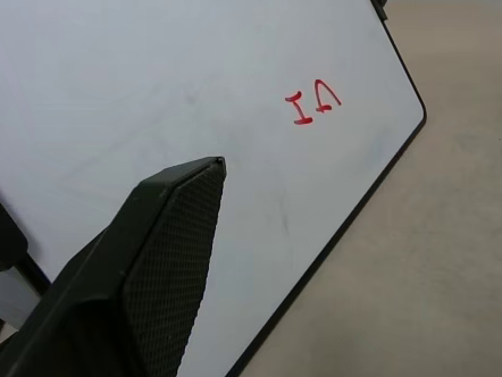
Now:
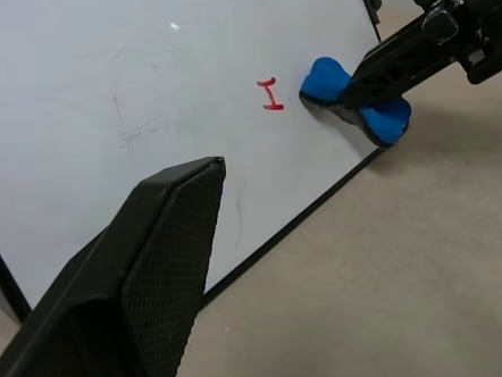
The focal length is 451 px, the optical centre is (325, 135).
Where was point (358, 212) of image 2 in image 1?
[404, 211]
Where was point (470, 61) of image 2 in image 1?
moved
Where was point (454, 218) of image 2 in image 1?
[500, 205]
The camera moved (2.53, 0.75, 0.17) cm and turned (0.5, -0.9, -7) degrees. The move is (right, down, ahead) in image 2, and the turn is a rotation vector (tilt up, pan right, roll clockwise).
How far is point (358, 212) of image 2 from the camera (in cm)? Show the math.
Match in image 1: (404, 211)
Lens distortion: small
Without the rotation = (404, 211) rotated by (-0.5, 0.9, 7) degrees = (401, 225)
Parallax in x = 401 - 358 = 43 px
Pixels from centre = 401 - 325 = 76 px
Depth = (focal length · move right - pixels from centre · move ahead) / parallax = (451 · 2.53 - 76 · 0.17) / 43 = (1141.03 - 12.92) / 43 = 1128.11 / 43 = 26.2 cm
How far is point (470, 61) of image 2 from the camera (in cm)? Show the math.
Match in image 1: it moved, so can't triangulate
Estimated depth ≈ 23.0 cm
